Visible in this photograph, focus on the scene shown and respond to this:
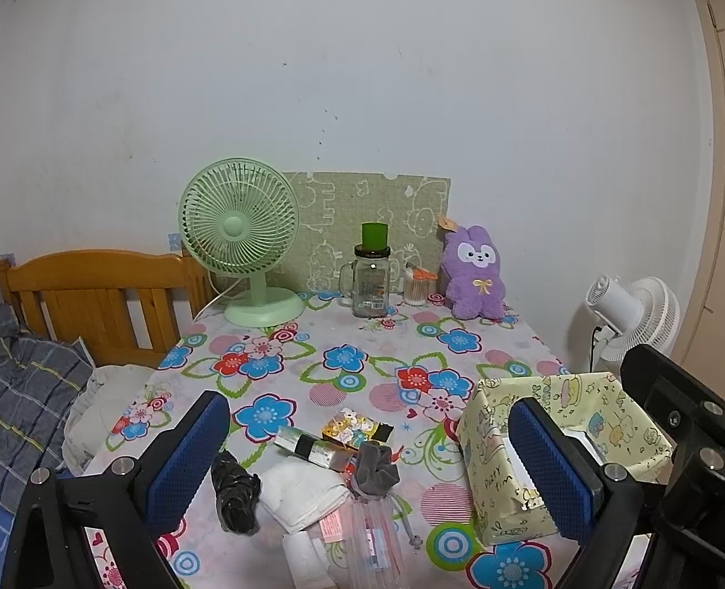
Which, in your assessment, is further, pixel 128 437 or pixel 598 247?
pixel 598 247

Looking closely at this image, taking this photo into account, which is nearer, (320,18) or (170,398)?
(170,398)

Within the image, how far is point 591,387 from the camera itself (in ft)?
1.127

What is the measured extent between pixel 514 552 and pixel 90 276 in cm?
108.9

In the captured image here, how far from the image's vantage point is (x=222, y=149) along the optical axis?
27.18 inches

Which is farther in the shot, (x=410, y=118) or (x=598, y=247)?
(x=598, y=247)

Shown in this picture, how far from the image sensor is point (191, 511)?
0.269 metres

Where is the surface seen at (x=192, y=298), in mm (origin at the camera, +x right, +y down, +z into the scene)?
(-421, 8, 775)

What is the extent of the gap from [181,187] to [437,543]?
33.27 inches

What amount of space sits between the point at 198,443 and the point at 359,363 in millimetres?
475

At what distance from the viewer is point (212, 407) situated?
0.316ft

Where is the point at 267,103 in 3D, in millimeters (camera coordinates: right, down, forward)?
(-215, -427, 659)

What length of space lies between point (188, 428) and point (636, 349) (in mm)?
150

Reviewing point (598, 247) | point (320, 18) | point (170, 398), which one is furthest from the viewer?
point (598, 247)

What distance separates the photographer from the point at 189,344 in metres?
0.576

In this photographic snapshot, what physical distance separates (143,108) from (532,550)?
1079mm

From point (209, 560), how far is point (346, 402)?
0.283m

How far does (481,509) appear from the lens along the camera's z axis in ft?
0.863

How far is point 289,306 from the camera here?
70.7 centimetres

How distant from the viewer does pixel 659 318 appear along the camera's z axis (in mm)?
604

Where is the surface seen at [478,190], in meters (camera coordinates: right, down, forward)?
(0.276, -0.248, 0.755)

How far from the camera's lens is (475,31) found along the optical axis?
60.0cm

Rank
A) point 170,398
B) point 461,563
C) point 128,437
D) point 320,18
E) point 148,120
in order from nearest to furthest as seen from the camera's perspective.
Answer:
point 461,563
point 128,437
point 170,398
point 320,18
point 148,120
